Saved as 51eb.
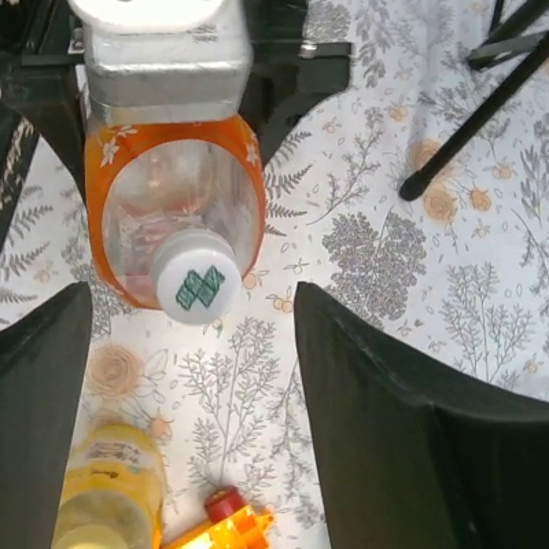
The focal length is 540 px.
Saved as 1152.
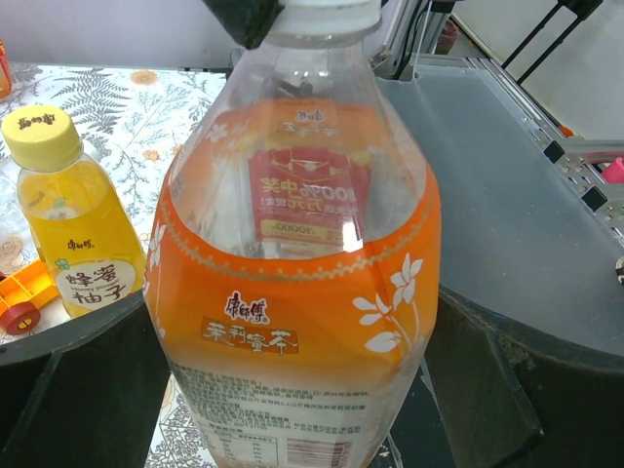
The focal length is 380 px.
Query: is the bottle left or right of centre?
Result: left
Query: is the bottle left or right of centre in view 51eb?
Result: left
